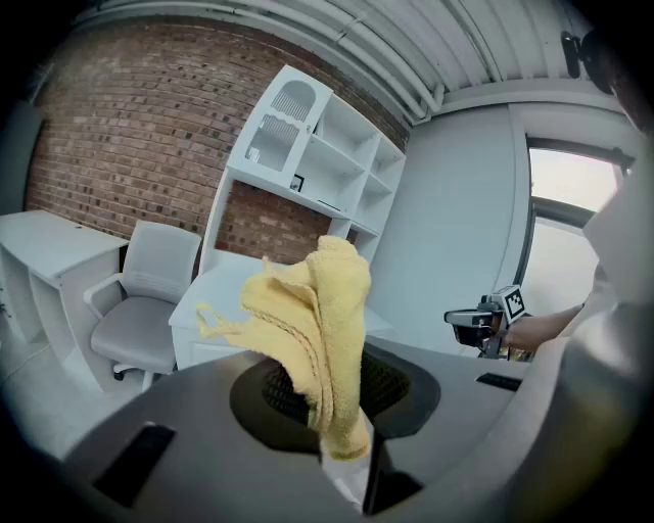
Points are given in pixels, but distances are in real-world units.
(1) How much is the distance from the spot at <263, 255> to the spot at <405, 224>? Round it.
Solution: Approximately 121 cm.
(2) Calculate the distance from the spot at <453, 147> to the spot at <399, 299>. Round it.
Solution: Approximately 146 cm.
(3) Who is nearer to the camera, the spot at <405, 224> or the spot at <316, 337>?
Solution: The spot at <316, 337>.
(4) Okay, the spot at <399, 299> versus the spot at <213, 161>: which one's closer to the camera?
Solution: The spot at <213, 161>.
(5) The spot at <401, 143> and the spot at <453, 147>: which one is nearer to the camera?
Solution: The spot at <453, 147>.
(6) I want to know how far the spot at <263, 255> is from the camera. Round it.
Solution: Approximately 103 cm.
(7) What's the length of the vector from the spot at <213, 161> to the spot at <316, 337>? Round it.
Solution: Approximately 115 cm.
